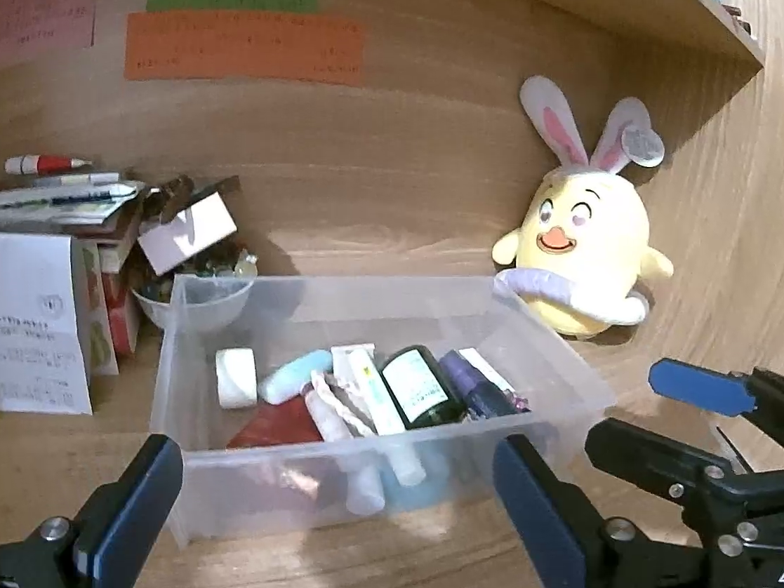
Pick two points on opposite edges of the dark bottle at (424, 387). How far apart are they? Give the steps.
Physical size ≈ 3.7 cm
Edge pixels: (394, 403), (446, 377)
Apparent size = √((446 − 394)² + (403 − 377)²) = 58 px
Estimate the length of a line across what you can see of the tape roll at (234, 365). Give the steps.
Physical size ≈ 3.9 cm
Edge pixels: (233, 348), (239, 408)
Apparent size = √((239 − 233)² + (408 − 348)²) = 60 px
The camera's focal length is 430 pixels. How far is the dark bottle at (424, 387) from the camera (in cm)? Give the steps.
Depth = focal length × physical size ÷ apparent size = 430 × 3.7 ÷ 58 = 27.4 cm
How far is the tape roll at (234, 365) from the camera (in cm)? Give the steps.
Depth = focal length × physical size ÷ apparent size = 430 × 3.9 ÷ 60 = 27.9 cm
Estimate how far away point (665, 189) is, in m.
0.355
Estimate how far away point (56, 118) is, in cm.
28.2
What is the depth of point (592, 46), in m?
0.368
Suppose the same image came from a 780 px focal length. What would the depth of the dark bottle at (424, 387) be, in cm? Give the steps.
Depth = focal length × physical size ÷ apparent size = 780 × 3.7 ÷ 58 = 49.8 cm
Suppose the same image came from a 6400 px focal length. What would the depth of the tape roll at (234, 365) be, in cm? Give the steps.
Depth = focal length × physical size ÷ apparent size = 6400 × 3.9 ÷ 60 = 416.0 cm
